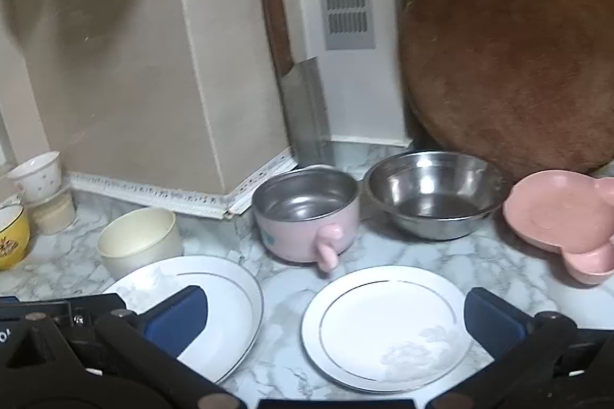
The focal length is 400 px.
Question: Is the left half of the image free of the steel bowl at (x=439, y=196)?
[A] yes
[B] no
Answer: A

Question: Someone sees this photo reflected in a mirror. Which half, right or left, should they look at to find the part of the yellow bowl at (x=0, y=237)?
[A] right
[B] left
Answer: A

Question: Say someone nudges the pink dish at (x=566, y=213) straight away from the middle of the picture. Would it slide right or left?
[A] right
[B] left
Answer: A

